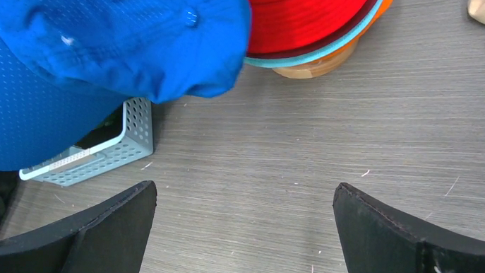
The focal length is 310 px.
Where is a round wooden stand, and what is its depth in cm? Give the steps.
Position in the image: (303, 73)
Endpoints: (284, 76), (352, 52)
Span in the image = sqrt((352 - 284)**2 + (76 - 52)**2) = 72 px
Real span ~ 10.4 cm
Depth = focal length * real span / span in the image = 310 * 10.4 / 72 = 44.8 cm
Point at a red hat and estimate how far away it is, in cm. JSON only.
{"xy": [303, 6], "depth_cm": 31.5}
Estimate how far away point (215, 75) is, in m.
0.211
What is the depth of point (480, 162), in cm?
34.0
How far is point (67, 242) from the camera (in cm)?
7.8
